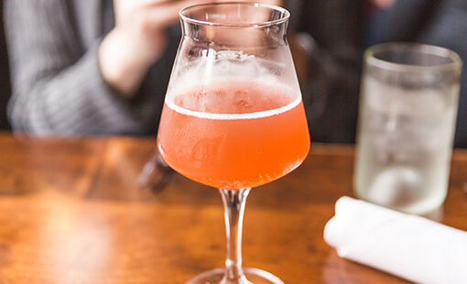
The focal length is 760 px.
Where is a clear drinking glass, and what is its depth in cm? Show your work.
Position in the image: (406, 125)
Opposite edges: (400, 210), (413, 43)
Span in the image = sqrt((413 - 400)**2 + (210 - 43)**2) = 168 px
Real span ~ 13.1 cm
Distance from the camera = focal length * real span / span in the image = 760 * 13.1 / 168 = 59.3 cm
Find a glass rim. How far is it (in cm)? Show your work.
Position in the image: (412, 48)
Opposite edges: (363, 54), (461, 60)
Span in the image = sqrt((461 - 363)**2 + (60 - 54)**2) = 98 px
Real span ~ 7.9 cm
Distance from the camera = focal length * real span / span in the image = 760 * 7.9 / 98 = 61.3 cm
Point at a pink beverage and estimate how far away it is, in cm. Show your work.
Position in the image: (234, 133)
Opposite edges: (157, 136), (308, 131)
Span in the image = sqrt((308 - 157)**2 + (136 - 131)**2) = 151 px
Real span ~ 9.3 cm
Distance from the camera = focal length * real span / span in the image = 760 * 9.3 / 151 = 46.8 cm
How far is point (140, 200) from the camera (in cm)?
61.2
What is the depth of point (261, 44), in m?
0.469
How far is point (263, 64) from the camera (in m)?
0.476
